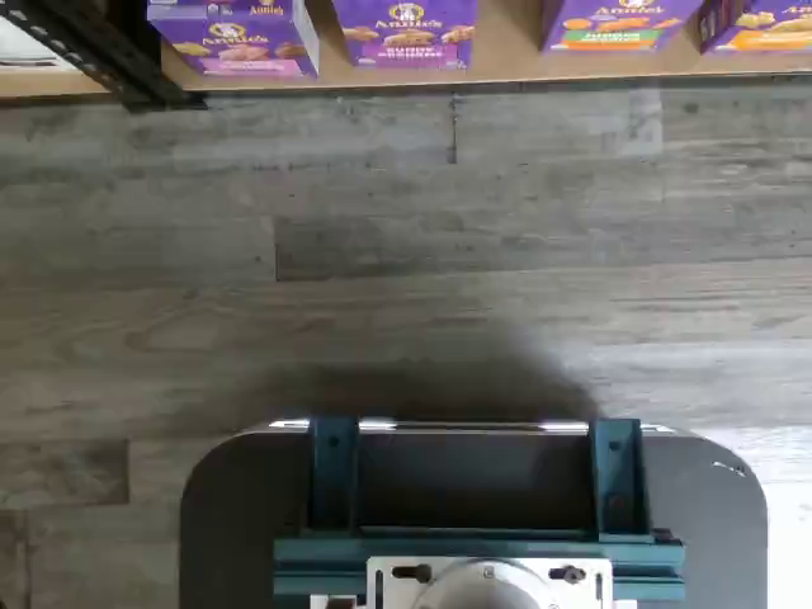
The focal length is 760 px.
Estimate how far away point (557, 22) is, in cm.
81.0
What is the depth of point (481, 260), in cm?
98.5
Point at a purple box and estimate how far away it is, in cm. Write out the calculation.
Location: (235, 37)
Edges: (163, 39), (303, 39)
Size in the image = 303 - 163 = 140 px
Actual size ≈ 14.1 cm
Distance from the camera = focal length · actual size / size in the image = 760 · 14.1 / 140 = 76.5 cm
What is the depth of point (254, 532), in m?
0.652
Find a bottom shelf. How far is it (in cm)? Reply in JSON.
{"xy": [506, 57], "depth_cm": 91.8}
